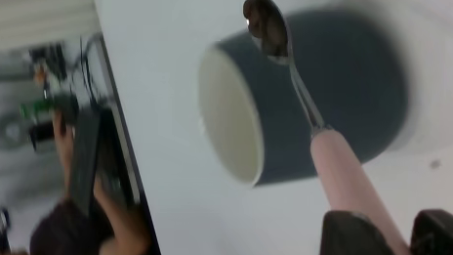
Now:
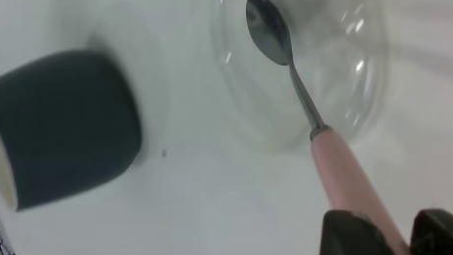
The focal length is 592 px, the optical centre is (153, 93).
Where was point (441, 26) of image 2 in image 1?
out of view
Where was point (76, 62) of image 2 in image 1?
[344, 38]
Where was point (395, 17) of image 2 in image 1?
out of view
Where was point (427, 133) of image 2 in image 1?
out of view
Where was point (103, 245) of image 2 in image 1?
hidden
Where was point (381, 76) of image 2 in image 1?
out of view
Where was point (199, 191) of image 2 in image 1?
out of view
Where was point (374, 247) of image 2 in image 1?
on the gripper
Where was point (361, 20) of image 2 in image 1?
out of view
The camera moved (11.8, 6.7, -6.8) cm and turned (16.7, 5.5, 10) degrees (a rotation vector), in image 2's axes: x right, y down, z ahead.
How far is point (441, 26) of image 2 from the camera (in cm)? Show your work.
Same point in image 1: out of view, so can't triangulate
Depth ≈ 18.0 cm
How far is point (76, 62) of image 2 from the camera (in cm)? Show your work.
Same point in image 1: (344, 38)
Lens distortion: small
Without the rotation = (344, 38) rotated by (-16.7, -5.5, -10) degrees = (287, 183)
Disparity in x = 287 − 76 = 211 px
Pixels from centre = 287 − 153 = 134 px
Depth = (focal length × move right − pixels from centre × move ahead) / disparity = (592 × 11.8 − 134 × (-6.8)) / 211 = (6985.6 − (-911.2)) / 211 = 7896.8 / 211 = 37.4 cm
